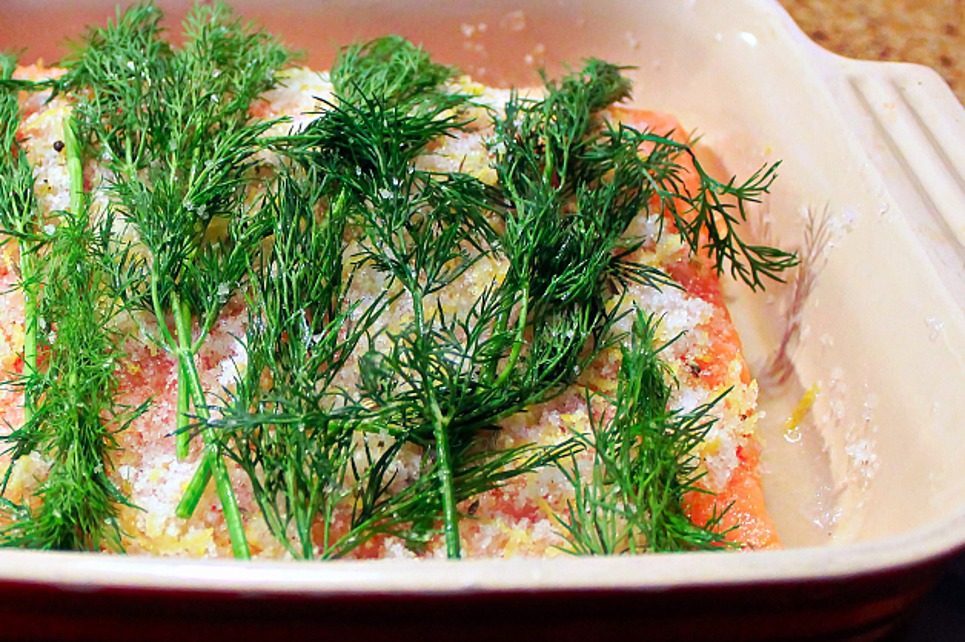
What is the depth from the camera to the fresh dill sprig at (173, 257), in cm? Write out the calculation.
Edge pixels: (264, 33), (180, 456)
Actual span across the view ≈ 8.6 cm
Span in the image = √((264 − 180)² + (456 − 33)²) = 431 px
Focal length ≈ 2100 px
Depth = focal length × actual span / span in the image = 2100 × 8.6 / 431 = 41.9 cm
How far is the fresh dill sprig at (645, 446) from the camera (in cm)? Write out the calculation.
Edge pixels: (642, 309), (642, 551)
Actual span across the view ≈ 4.2 cm
Span in the image = 551 − 309 = 242 px
Depth = focal length × actual span / span in the image = 2100 × 4.2 / 242 = 36.4 cm
